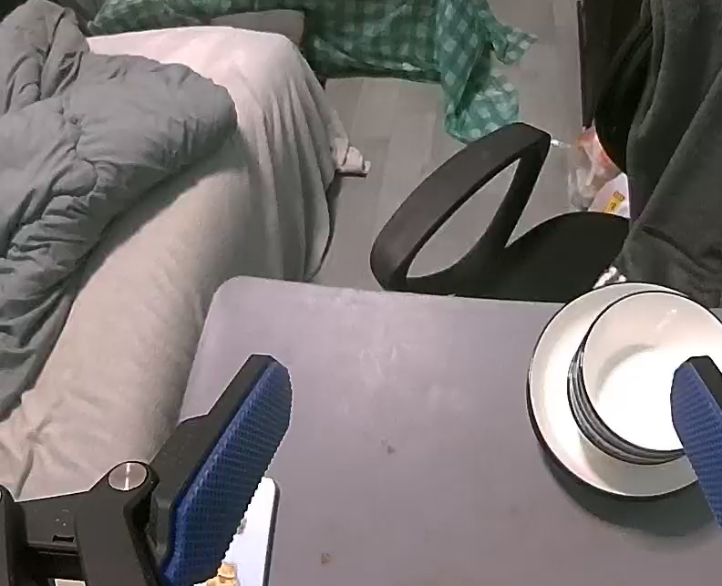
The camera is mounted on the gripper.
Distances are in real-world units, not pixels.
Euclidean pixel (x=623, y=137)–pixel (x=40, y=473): 0.95 meters
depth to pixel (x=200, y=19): 1.44 meters
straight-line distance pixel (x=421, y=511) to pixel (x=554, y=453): 0.11 meters
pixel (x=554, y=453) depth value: 0.36 meters
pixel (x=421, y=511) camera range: 0.41 meters
